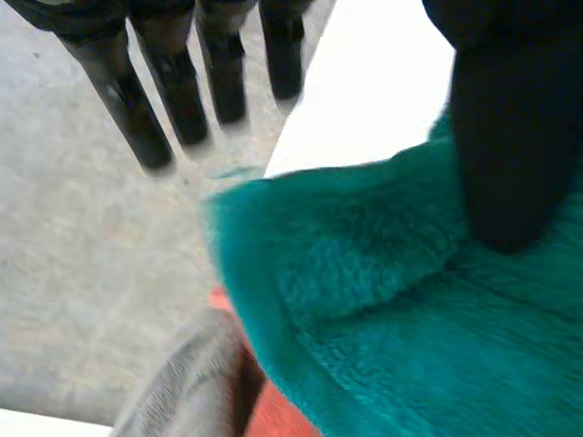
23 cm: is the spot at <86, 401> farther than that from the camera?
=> Yes.
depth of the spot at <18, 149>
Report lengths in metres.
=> Roughly 0.467 m.
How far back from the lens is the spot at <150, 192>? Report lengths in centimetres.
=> Roughly 52.3 cm from the viewpoint.
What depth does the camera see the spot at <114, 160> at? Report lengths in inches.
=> It's about 19.8 in away.
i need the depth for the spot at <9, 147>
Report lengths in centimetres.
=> 46.4 cm, roughly.
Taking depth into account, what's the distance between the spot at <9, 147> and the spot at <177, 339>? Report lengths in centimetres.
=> I get 39.4 cm.
